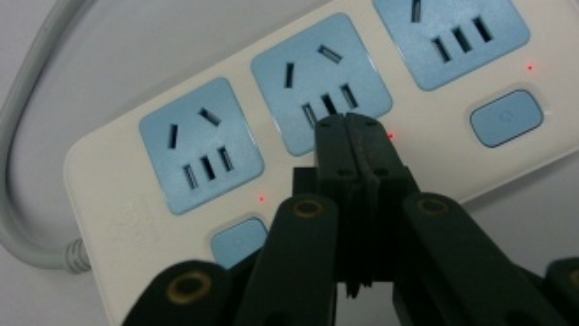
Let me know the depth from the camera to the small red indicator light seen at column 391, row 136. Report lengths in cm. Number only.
10.9
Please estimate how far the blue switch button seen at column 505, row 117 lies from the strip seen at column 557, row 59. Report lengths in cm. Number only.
2.1
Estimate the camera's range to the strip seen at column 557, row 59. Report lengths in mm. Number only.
104
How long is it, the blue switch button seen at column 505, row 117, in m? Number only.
0.019
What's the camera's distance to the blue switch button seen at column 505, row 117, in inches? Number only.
4.1
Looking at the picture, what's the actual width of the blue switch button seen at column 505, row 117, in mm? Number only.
11
